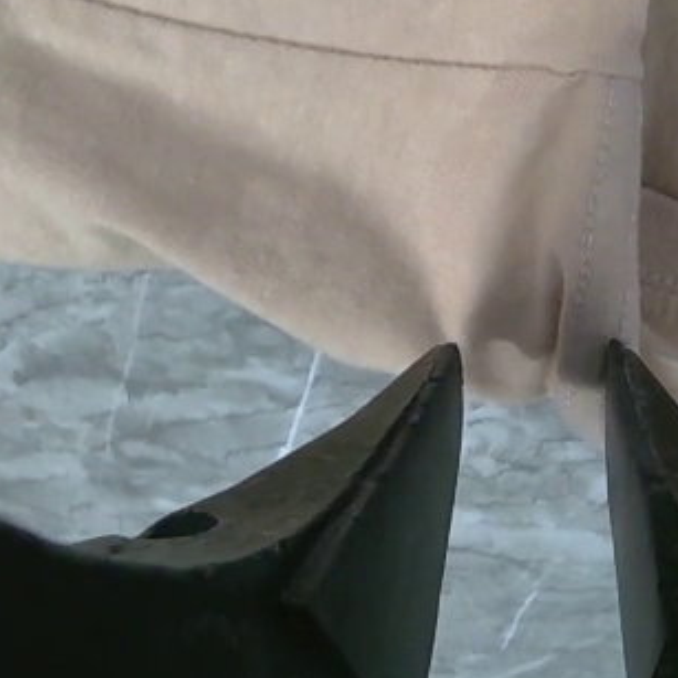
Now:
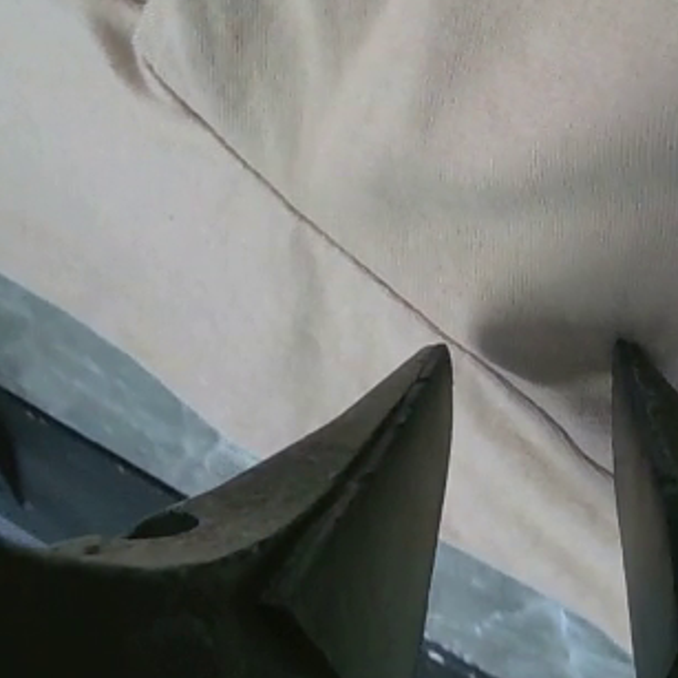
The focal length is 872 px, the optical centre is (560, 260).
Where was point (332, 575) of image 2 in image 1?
on the gripper
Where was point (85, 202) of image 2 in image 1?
out of view
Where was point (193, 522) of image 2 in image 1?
on the gripper
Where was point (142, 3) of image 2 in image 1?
out of view
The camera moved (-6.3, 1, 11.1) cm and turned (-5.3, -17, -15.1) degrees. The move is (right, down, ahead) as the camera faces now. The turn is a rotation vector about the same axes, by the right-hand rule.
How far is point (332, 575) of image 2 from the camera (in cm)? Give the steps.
Same point in image 1: it moves with the camera, so can't triangulate
Depth by eye ≈ 7.8 cm
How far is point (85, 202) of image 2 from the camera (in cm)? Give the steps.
Same point in image 1: out of view, so can't triangulate
Depth by eye ≈ 20.7 cm
